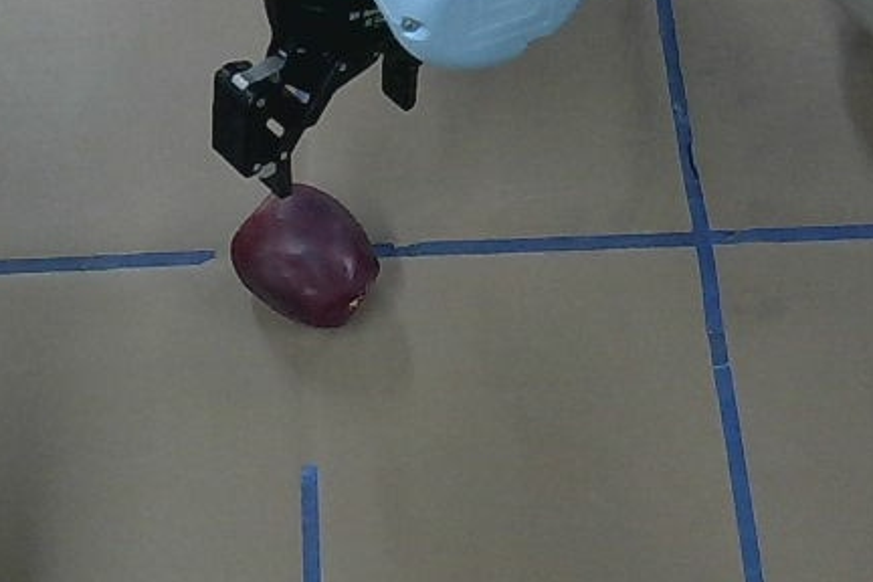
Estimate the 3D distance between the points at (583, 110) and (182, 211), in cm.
26.7
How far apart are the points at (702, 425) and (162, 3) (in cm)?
45.0
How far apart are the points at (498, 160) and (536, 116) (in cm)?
4.0
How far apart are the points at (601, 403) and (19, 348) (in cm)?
35.3
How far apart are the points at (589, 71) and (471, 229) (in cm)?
14.2
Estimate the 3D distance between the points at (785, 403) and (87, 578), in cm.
42.0
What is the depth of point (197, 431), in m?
0.84
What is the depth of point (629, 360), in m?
0.84
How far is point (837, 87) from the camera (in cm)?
91.0
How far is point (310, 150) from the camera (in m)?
0.91
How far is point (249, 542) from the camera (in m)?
0.81
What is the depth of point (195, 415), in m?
0.84
